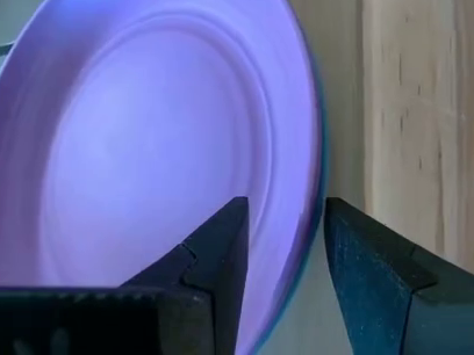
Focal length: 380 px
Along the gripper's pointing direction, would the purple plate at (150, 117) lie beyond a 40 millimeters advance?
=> Yes
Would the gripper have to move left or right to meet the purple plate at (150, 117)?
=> Left
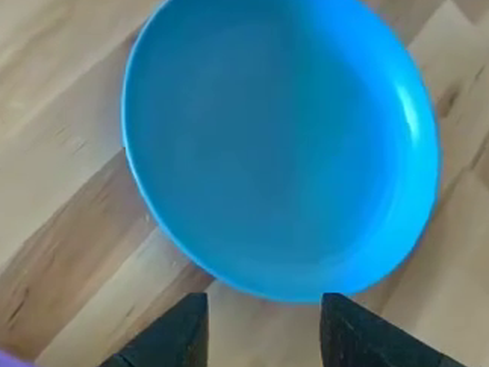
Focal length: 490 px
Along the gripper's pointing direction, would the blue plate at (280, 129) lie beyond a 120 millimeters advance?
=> Yes
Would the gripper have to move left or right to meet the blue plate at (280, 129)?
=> Right
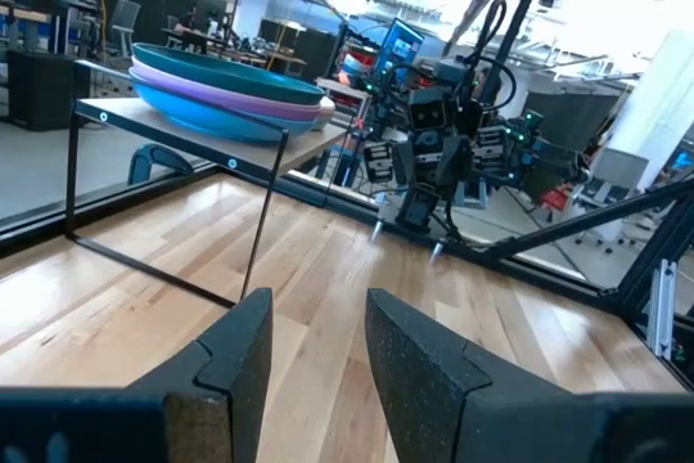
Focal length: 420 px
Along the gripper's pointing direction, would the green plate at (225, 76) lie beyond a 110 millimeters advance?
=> Yes
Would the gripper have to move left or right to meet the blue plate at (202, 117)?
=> Left
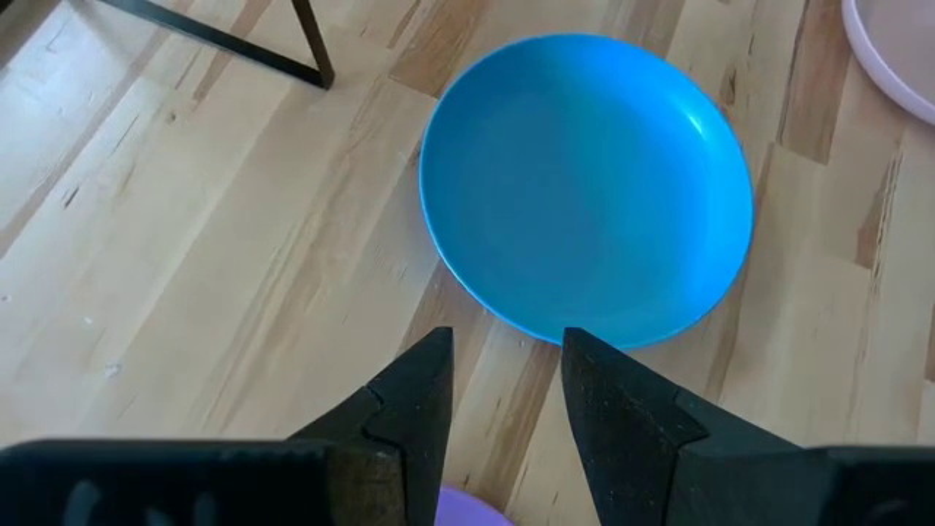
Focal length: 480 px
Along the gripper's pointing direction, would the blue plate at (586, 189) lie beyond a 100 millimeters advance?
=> Yes
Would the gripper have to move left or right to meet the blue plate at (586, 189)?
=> Right
